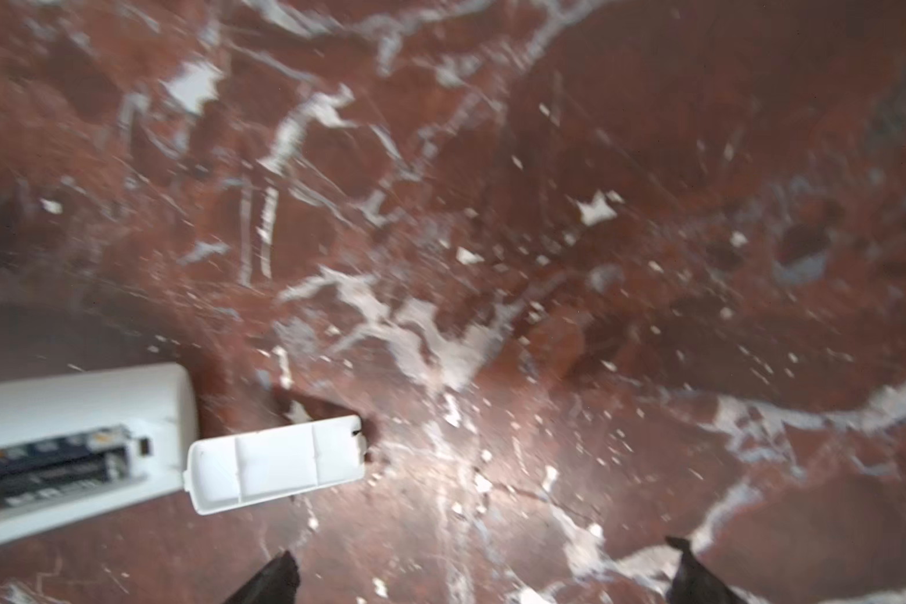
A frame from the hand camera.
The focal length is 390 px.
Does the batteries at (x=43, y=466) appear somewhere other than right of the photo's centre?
Yes.
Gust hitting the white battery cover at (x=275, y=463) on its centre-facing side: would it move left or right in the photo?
Left.
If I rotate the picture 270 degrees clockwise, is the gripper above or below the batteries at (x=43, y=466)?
Above.
